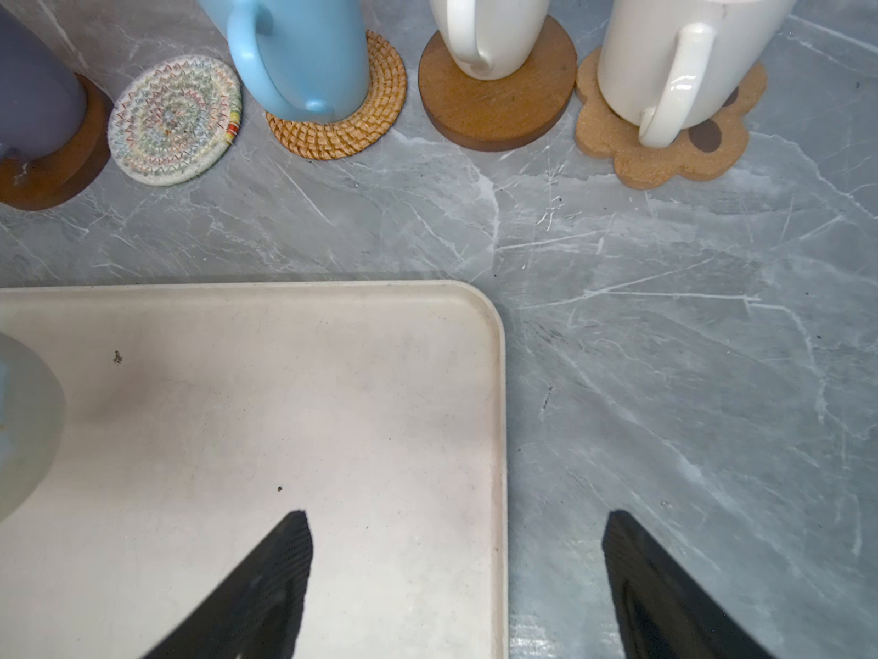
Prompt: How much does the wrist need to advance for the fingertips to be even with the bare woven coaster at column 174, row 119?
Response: It's 253 mm.

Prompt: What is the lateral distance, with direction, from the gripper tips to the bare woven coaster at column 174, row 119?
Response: Roughly 214 mm to the left.

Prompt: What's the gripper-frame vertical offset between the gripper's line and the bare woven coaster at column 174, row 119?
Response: Move 88 mm up.

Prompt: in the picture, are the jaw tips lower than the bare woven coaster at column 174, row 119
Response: Yes.

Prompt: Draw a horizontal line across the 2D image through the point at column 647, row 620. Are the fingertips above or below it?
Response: The fingertips appear above the point at column 647, row 620 in the 2D image.

